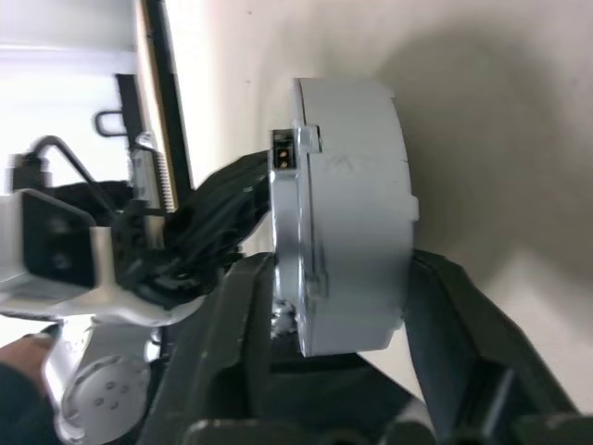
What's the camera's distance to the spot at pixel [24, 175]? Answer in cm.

17.1

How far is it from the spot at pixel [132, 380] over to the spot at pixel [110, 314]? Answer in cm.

9.6

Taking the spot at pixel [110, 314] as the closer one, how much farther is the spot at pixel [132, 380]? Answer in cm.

7.0

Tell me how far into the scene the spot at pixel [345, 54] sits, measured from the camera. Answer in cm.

15.8

